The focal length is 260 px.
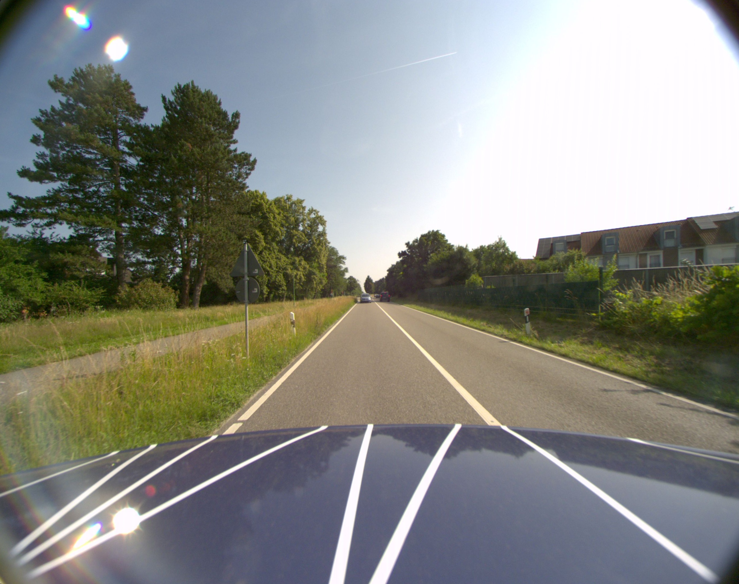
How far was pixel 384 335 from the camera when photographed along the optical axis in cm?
1041

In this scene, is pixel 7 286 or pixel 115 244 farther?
pixel 115 244

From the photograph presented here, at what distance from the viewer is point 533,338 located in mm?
8925

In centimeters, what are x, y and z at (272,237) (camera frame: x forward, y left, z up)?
(4140, 1578, 919)

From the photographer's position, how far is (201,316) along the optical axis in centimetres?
1438

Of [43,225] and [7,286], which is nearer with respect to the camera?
[7,286]

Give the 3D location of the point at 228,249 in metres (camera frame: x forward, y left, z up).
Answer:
(21.88, 11.98, 3.84)

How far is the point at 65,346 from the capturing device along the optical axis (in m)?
7.56

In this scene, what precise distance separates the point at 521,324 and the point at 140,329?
52.0ft

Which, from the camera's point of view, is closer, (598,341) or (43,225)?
(598,341)

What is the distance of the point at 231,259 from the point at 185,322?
11.1 m

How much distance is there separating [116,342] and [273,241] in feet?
118

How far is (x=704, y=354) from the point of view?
17.7 ft

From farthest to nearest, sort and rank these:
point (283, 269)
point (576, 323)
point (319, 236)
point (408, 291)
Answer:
point (408, 291)
point (319, 236)
point (283, 269)
point (576, 323)

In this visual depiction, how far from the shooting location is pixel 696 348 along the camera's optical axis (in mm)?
5629

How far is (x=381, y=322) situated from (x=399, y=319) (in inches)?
75.8

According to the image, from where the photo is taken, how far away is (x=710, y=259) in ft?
91.4

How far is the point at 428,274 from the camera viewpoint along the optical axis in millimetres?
43875

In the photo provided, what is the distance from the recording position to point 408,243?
54.1m

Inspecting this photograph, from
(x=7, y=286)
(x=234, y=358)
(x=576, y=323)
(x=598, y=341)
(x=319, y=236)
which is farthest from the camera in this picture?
(x=319, y=236)

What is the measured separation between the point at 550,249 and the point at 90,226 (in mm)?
50796

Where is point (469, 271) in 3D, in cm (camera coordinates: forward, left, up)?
(3733, -1414, 336)

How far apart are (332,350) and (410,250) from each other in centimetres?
4846
